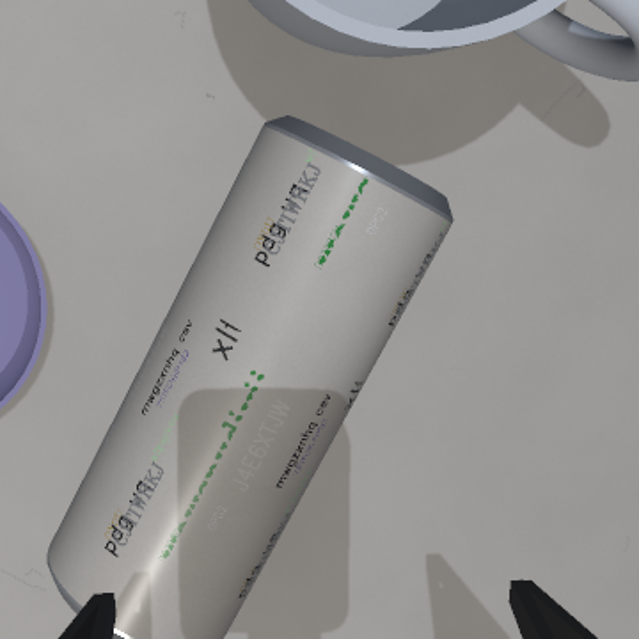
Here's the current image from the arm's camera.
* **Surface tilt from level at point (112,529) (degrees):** 37
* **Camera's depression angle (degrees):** 77
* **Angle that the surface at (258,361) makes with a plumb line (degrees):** 81
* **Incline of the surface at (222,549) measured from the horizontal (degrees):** 22
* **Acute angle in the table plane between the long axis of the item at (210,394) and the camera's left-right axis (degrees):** 62
